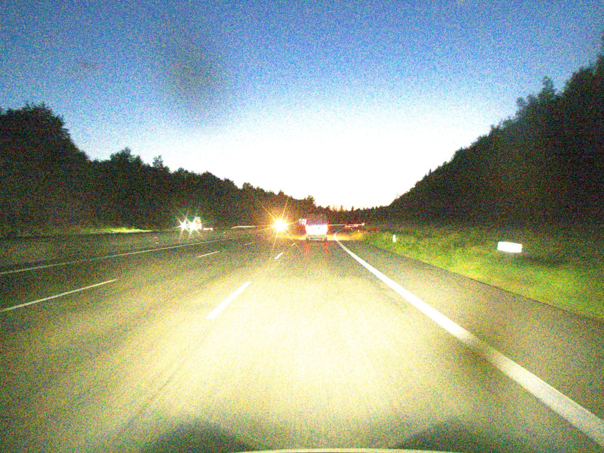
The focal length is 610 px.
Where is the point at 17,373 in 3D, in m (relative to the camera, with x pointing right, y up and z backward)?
(-2.94, -1.45, -6.40)

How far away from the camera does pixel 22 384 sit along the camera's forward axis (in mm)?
5937

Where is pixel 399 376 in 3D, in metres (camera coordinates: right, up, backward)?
(1.02, -1.49, -6.32)

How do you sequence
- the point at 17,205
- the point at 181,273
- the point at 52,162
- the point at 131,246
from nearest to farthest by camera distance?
the point at 181,273, the point at 131,246, the point at 17,205, the point at 52,162

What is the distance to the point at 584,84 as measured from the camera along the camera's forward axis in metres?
47.7

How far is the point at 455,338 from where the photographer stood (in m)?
8.53

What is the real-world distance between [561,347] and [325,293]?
6.94 meters

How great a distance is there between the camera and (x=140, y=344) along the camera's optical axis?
7.99 meters

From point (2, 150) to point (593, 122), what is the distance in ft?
175

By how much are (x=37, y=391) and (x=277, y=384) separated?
7.35 feet

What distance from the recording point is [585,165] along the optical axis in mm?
31970

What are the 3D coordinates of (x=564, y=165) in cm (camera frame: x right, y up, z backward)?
(1553, 347, -3556)

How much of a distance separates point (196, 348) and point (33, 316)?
387 cm

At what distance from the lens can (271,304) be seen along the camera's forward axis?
39.9ft

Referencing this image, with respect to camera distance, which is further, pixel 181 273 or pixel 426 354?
pixel 181 273

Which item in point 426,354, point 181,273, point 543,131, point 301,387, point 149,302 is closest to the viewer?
point 301,387

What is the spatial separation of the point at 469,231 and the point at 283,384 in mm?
32273

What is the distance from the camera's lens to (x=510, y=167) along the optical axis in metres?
47.6

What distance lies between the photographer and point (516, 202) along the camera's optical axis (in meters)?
35.4

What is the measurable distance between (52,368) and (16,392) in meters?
0.95

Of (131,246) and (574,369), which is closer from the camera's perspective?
(574,369)

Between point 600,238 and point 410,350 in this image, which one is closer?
point 410,350

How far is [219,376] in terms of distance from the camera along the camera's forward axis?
20.6ft
